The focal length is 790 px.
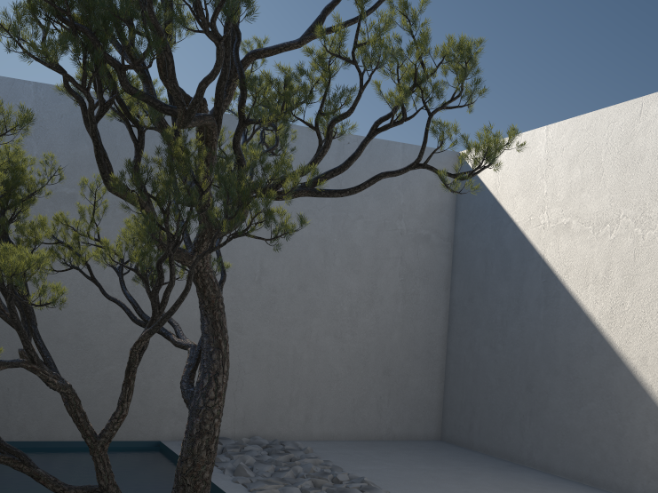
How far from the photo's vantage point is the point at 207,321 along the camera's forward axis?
3.59m

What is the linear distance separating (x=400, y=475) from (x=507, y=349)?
169 centimetres

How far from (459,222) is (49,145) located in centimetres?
371

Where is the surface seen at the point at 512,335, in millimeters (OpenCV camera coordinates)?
(1542, 746, 6590)

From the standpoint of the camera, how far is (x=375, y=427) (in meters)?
7.11

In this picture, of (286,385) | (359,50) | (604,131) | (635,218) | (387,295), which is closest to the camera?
(359,50)

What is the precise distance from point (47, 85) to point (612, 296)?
4495 millimetres

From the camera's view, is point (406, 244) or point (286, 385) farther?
point (406, 244)

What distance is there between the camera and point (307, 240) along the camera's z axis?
273 inches

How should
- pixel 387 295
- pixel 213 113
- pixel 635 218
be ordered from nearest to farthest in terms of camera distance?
pixel 213 113
pixel 635 218
pixel 387 295

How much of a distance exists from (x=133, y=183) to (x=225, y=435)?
4.09m

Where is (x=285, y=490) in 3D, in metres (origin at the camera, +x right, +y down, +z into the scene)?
(-0.27, 1.49, 4.68)

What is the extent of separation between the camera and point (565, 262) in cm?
612

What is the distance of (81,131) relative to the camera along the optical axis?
621cm

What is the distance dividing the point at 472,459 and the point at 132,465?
9.07 ft

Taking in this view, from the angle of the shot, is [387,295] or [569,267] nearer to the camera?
[569,267]

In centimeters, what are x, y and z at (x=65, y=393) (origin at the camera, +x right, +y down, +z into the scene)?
(-110, 61, 321)

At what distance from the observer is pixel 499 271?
686 cm

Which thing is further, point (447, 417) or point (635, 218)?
point (447, 417)

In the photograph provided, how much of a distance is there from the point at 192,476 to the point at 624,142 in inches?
156

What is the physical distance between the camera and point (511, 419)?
648 centimetres

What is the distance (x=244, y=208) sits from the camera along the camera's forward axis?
2815 millimetres

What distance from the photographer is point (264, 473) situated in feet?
16.9
